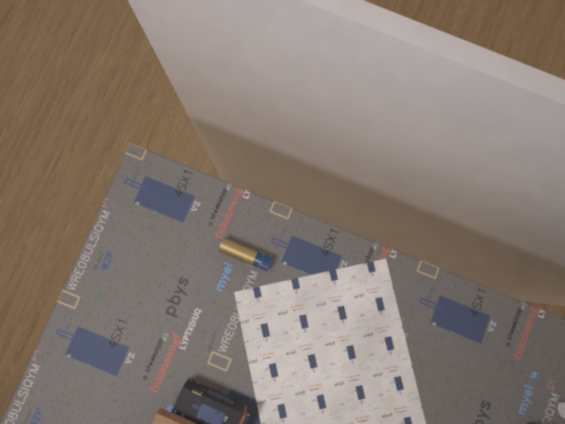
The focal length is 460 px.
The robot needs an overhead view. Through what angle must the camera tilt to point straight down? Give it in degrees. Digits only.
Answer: 7
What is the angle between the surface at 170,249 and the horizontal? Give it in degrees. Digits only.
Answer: 0
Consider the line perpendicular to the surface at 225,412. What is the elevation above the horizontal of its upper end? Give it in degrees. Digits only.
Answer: 90
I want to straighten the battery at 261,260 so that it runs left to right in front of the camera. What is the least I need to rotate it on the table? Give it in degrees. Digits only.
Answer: 23
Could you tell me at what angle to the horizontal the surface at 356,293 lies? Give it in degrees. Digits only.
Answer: 0
